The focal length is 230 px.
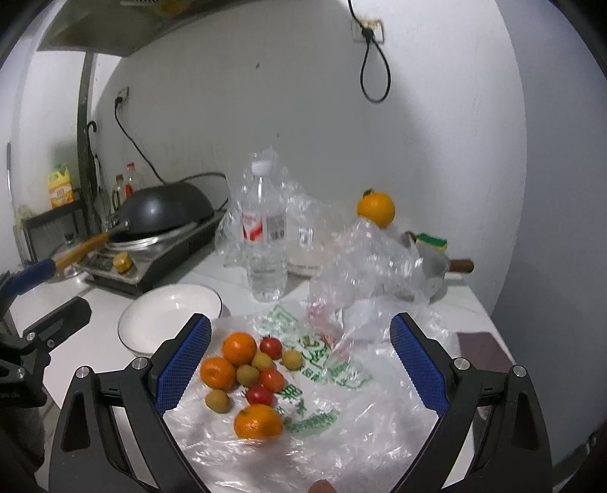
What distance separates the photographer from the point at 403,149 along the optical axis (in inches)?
21.69

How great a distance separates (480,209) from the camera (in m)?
0.548

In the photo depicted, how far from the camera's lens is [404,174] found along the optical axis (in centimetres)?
57.6

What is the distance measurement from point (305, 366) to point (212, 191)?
63.8cm

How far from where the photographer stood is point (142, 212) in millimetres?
470

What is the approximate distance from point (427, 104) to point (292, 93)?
383 millimetres

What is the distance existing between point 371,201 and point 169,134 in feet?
2.360

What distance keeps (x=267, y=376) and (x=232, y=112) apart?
0.695 meters

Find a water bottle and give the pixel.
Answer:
[264, 235]

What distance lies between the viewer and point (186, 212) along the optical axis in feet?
1.743

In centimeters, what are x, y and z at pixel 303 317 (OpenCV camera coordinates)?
(0.4, 9.3, 30.2)

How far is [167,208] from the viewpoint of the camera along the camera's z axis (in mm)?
500

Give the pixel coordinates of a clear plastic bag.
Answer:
[342, 417]

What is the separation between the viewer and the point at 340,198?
2.110 feet

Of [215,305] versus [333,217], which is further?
[333,217]

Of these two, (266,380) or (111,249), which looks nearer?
(266,380)

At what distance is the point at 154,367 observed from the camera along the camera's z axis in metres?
0.066

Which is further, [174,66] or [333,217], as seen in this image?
[174,66]

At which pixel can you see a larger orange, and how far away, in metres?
(376, 209), 0.517 metres

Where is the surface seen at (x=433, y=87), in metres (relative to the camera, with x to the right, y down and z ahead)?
(0.370, -0.447, 0.456)
